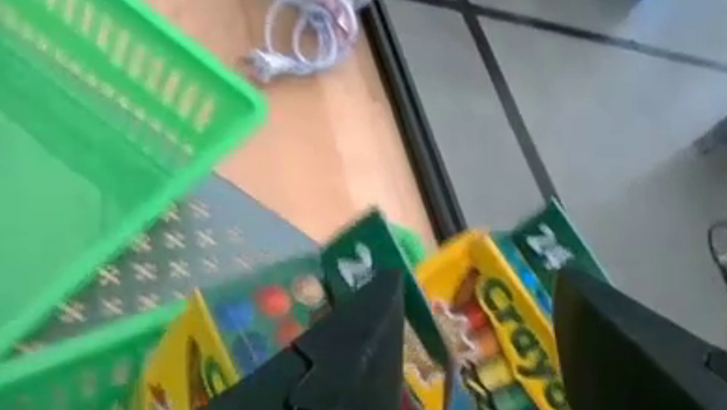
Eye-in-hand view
(1) Please tell me the depth of pixel x=335, y=53 as seen from the camera. Round it. Reply in plain English.
Solution: The camera is 51 cm from pixel x=335, y=53.
(2) Depth estimate for pixel x=668, y=392, please. Round it. Reply in plain English.
Solution: 6 cm from the camera.
(3) Depth check: which is nearer the camera, pixel x=438, y=75 or pixel x=511, y=27? Reply in plain English.
Solution: It's pixel x=438, y=75.
(4) Find out if pixel x=565, y=371 is farther than 20 cm from the camera
Solution: nope
(5) Quick one: depth of pixel x=193, y=146? Round it. Reply in plain English.
Solution: That's 21 cm.
(6) Camera-to-pixel x=698, y=169 range? Round it. Reply in plain English.
Solution: Estimated at 231 cm.
